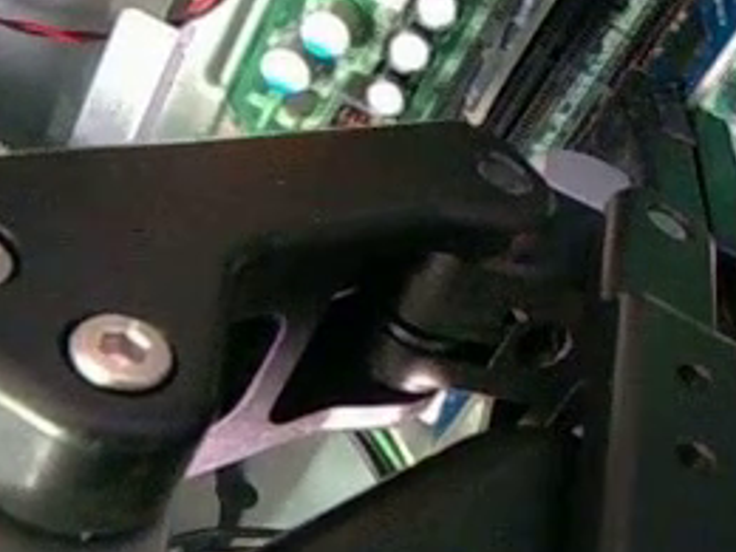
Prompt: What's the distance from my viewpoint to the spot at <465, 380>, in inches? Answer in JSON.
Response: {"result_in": 5}

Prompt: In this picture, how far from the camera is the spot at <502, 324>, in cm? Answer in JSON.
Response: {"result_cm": 11}

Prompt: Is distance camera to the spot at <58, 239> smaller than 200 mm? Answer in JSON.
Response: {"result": true}

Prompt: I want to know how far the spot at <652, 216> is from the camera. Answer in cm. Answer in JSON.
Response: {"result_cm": 13}

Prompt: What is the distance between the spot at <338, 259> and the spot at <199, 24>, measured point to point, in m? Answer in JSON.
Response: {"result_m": 0.11}

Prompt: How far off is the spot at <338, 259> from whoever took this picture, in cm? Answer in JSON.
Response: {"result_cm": 10}

